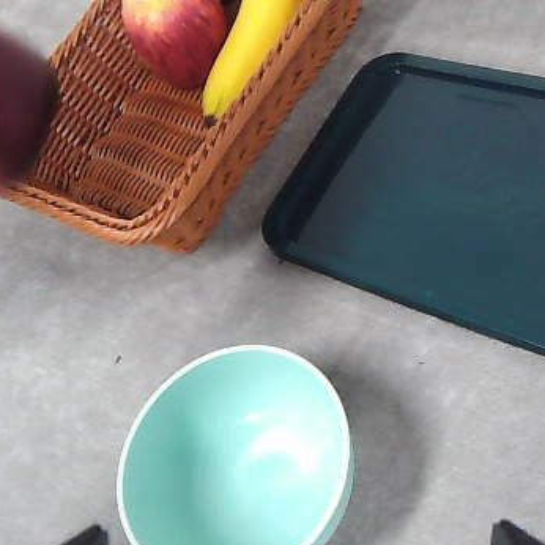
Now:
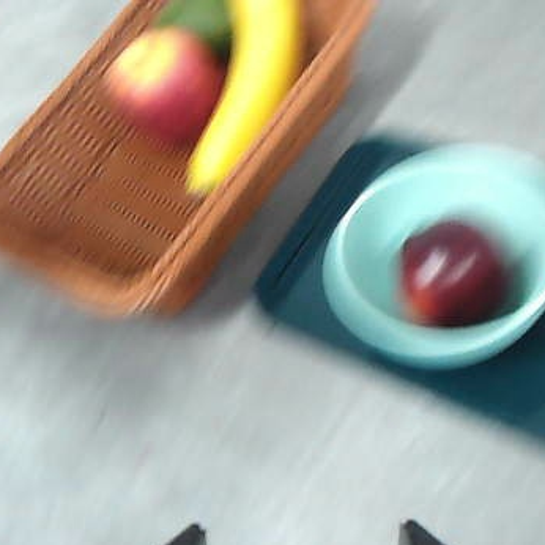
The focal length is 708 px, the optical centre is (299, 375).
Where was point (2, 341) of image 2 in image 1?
[23, 291]
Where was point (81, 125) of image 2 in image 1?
[88, 74]
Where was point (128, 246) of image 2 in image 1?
[139, 191]
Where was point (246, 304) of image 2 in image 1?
[255, 239]
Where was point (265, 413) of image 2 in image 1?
[275, 342]
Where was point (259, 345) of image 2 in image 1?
[268, 278]
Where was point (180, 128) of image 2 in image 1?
[184, 68]
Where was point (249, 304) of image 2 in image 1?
[258, 239]
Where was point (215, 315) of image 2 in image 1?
[224, 252]
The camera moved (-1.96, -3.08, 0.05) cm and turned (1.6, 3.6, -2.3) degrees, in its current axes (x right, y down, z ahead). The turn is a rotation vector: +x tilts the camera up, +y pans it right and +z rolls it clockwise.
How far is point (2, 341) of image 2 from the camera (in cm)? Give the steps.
Same point in image 1: (23, 291)
Lens distortion: small
Without the rotation = (23, 291) rotated by (-1.6, -3.6, 2.3) degrees = (-25, 297)
Shift in y = 297 - 341 = -44 px
Pixels from centre = 297 - 375 = -78 px
Depth = (focal length * move down - pixels from centre * move ahead) / shift = (708 * (-3.08) - (-78) * 0.05) / (-44) = (-2180.64 - (-3.9)) / (-44) = -2176.74 / (-44) = 49.5 cm
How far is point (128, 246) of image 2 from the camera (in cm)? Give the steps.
Same point in image 1: (139, 191)
Lens distortion: small
Without the rotation = (139, 191) rotated by (-1.6, -3.6, 2.3) degrees = (100, 202)
Shift in y = 202 - 246 = -44 px
Pixels from centre = 202 - 375 = -173 px
Depth = (focal length * move down - pixels from centre * move ahead) / shift = (708 * (-3.08) - (-173) * 0.05) / (-44) = (-2180.64 - (-8.65)) / (-44) = -2171.99 / (-44) = 49.4 cm
